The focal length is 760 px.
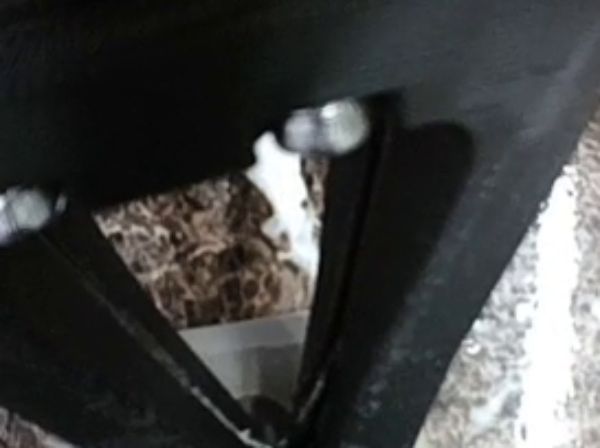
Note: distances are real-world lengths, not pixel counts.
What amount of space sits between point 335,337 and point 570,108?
0.116 ft

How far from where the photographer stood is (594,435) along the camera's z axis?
0.388 feet

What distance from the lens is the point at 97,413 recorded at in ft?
0.204

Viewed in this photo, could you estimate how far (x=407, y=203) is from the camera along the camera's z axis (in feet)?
0.184

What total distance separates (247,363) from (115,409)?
0.044 m

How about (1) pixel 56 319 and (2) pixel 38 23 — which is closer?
(2) pixel 38 23

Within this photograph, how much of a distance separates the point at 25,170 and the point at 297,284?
85 mm

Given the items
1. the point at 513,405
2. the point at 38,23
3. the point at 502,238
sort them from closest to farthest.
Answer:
the point at 38,23 < the point at 502,238 < the point at 513,405

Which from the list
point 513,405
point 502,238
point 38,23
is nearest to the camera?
point 38,23

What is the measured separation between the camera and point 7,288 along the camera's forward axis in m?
0.051

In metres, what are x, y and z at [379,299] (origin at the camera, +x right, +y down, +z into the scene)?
(0.007, 0.006, 0.063)

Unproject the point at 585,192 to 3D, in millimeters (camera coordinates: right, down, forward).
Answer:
(52, -6, 131)

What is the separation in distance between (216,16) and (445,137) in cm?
1.9

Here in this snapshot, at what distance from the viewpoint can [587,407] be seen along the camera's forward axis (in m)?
0.120

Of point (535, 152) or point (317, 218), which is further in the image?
point (317, 218)

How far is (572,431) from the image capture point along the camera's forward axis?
0.119m

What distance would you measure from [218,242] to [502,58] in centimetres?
8.8

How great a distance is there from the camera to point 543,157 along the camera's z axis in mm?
51

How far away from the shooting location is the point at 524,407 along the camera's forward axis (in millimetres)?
120

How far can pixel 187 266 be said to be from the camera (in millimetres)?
125

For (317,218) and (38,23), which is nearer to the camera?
(38,23)

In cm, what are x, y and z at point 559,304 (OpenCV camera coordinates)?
(4.5, 1.4, 12.5)
